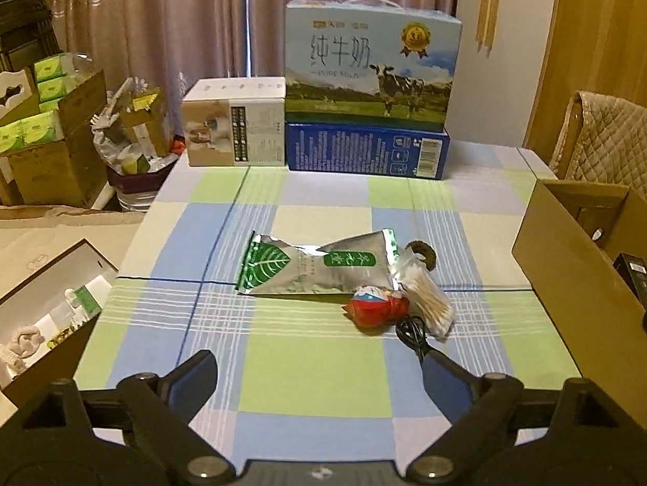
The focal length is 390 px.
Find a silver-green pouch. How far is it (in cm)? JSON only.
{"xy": [275, 267], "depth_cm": 45.6}
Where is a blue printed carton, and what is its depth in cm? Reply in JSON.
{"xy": [358, 64], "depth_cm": 54.5}
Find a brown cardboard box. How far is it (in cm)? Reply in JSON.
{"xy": [596, 314], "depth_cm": 34.5}
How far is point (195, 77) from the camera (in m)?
1.52
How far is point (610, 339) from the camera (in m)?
0.32
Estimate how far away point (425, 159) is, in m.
0.65
